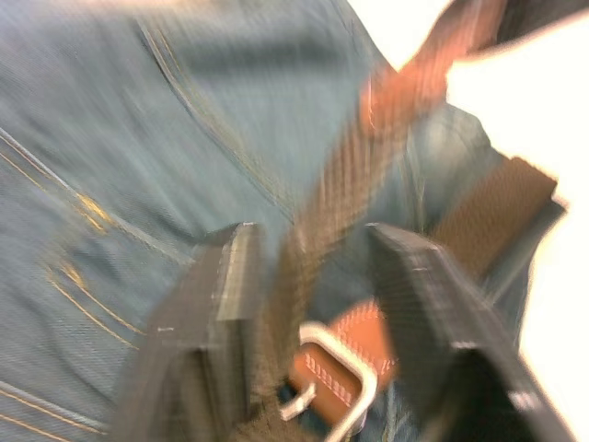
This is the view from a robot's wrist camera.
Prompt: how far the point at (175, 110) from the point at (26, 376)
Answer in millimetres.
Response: The estimated distance from the point at (26, 376) to the point at (175, 110) is 151 millimetres.

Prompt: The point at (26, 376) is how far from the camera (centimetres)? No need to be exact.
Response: Seen from the camera, the point at (26, 376) lies at a depth of 14 centimetres.

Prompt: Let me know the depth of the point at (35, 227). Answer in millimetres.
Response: In camera coordinates, the point at (35, 227) has a depth of 170 millimetres.

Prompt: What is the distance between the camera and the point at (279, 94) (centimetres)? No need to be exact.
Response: The point at (279, 94) is at a depth of 24 centimetres.

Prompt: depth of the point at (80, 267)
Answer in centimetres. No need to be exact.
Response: Relative to the camera, the point at (80, 267) sits at a depth of 17 centimetres.

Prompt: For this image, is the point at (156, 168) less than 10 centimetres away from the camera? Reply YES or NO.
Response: NO.

